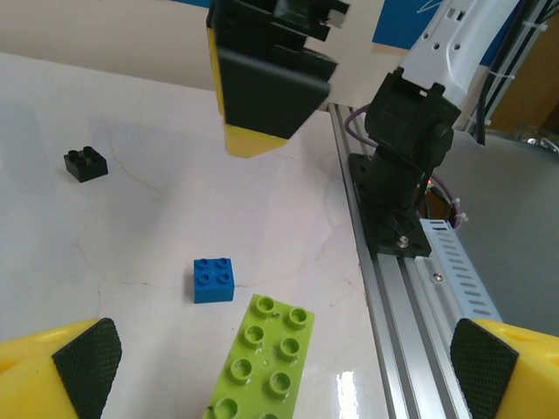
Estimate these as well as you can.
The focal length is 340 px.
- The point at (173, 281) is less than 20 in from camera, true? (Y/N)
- Y.
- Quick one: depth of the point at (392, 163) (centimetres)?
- The camera is 38.4 cm from the point at (392, 163).
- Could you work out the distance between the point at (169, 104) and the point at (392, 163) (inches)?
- Looks like 14.4 in.
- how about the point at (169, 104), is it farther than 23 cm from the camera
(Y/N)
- Y.
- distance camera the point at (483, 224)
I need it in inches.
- The depth is 17.4 in.
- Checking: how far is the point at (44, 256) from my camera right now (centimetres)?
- Maybe 28.6 cm.
